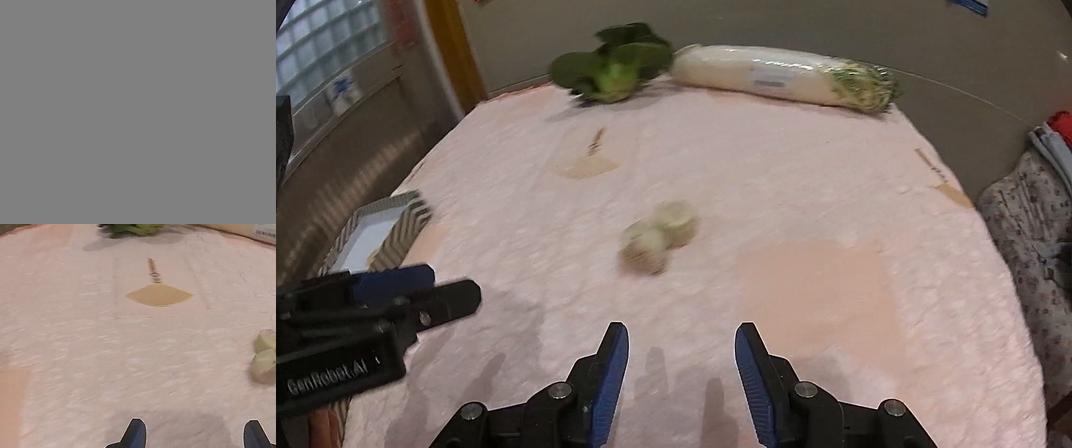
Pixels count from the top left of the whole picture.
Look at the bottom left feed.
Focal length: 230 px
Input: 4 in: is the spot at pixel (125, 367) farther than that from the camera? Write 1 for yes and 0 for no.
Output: 1
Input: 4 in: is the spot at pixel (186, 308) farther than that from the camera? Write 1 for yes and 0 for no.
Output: 1
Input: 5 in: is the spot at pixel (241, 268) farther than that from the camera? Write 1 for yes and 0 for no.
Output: 1
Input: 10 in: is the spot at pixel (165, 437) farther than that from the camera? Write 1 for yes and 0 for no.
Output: 0
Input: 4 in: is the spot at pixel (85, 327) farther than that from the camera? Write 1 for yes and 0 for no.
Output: 1
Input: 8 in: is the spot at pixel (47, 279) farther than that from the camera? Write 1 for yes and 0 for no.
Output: 1
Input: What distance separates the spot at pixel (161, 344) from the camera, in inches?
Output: 8.6
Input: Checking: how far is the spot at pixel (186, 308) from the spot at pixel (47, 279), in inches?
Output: 8.1
